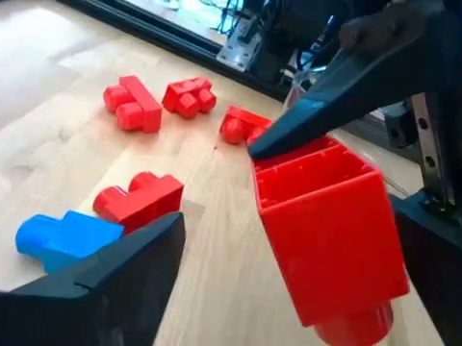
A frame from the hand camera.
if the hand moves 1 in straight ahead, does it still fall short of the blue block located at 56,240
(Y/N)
Y

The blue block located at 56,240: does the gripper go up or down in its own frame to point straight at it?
down

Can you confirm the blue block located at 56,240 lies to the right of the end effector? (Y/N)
N

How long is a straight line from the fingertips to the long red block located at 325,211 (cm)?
3 cm

